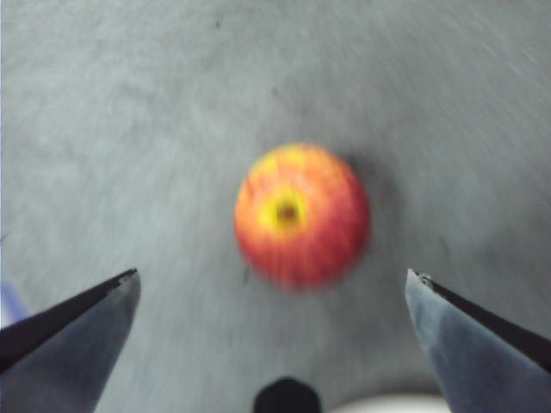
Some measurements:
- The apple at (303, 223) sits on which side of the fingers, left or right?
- right
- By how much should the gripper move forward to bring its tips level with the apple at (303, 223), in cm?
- roughly 4.9 centimeters
